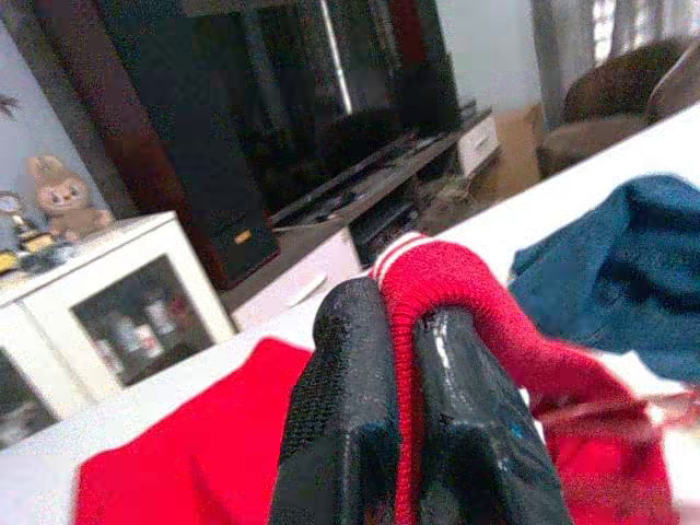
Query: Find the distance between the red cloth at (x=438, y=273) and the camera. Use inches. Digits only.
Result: 3.1
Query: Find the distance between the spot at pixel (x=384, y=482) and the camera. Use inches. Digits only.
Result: 2.4
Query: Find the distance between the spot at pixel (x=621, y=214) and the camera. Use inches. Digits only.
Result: 17.9
